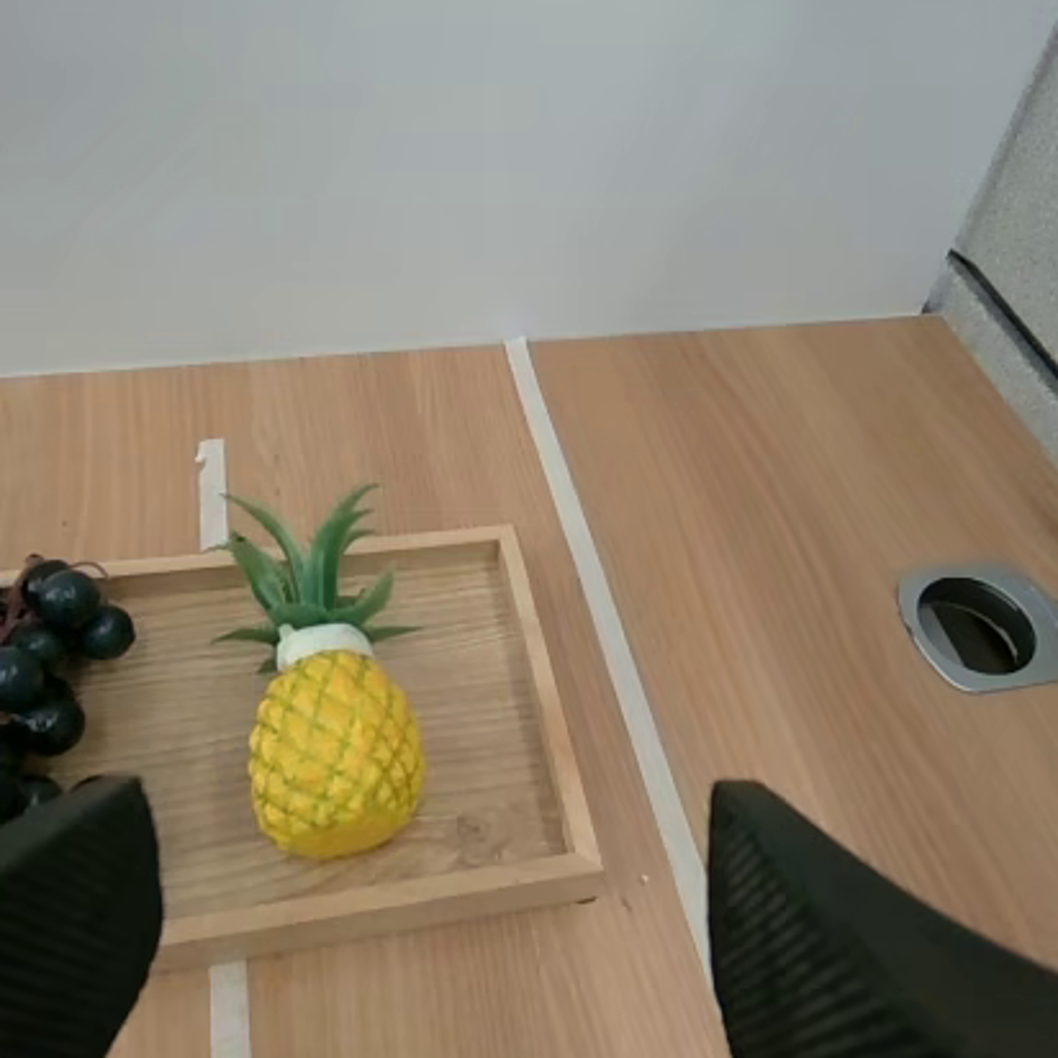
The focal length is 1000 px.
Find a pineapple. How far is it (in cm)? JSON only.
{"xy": [337, 761], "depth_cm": 31.5}
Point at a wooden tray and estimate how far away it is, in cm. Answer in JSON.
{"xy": [502, 838], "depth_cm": 36.3}
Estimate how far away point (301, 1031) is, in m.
0.323
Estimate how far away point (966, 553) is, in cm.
48.4
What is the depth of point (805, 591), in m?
0.460
